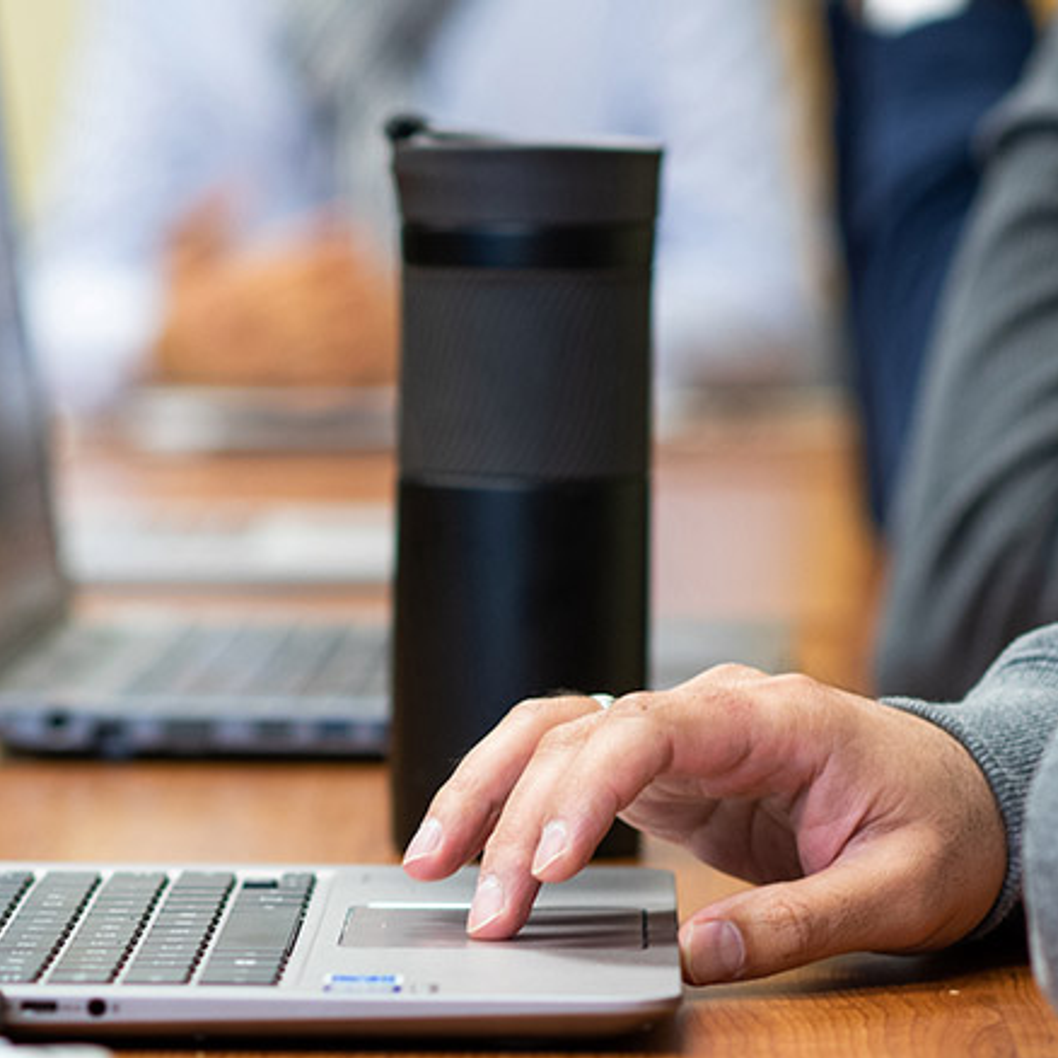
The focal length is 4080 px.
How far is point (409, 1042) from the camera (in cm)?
95.0
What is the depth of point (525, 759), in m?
0.99
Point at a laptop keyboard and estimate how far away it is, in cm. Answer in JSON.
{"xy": [95, 928], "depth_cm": 99.6}
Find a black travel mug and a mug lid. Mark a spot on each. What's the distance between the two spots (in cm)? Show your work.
Black travel mug: at (515, 438), depth: about 108.4 cm
Mug lid: at (520, 177), depth: about 106.7 cm
Difference across the image: about 6.7 cm
Depth difference = 108.4 - 106.7 = 1.7 cm
Distance = sqrt(difference across the image^2 + depth difference^2) = sqrt(6.7^2 + 1.7^2) = 6.9 cm
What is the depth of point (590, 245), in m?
1.07
